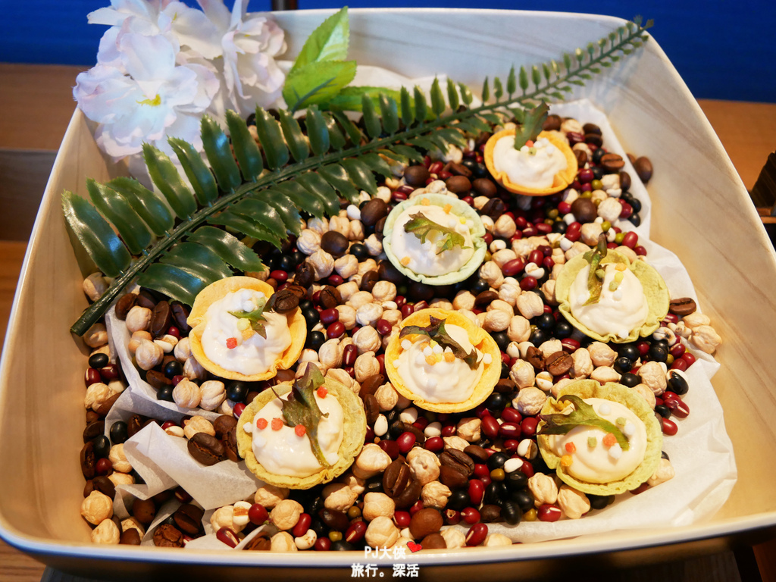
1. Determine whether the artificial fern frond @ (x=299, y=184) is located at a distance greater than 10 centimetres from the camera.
yes
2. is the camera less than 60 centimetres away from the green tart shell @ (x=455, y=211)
yes
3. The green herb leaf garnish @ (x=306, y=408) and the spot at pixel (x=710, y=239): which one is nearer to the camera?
green herb leaf garnish @ (x=306, y=408)
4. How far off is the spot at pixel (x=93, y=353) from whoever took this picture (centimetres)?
26.4
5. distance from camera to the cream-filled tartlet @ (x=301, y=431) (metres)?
0.229
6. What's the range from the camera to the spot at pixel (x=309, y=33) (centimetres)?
32.1
